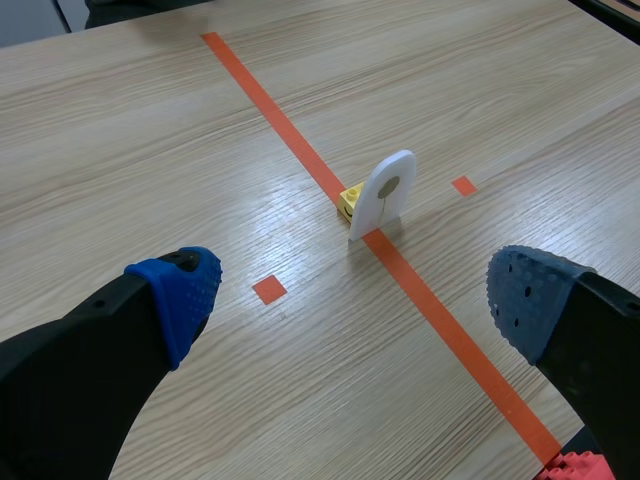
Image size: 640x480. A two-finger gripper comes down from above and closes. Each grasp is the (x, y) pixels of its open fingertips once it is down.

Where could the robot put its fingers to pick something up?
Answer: [[343, 205], [425, 170]]

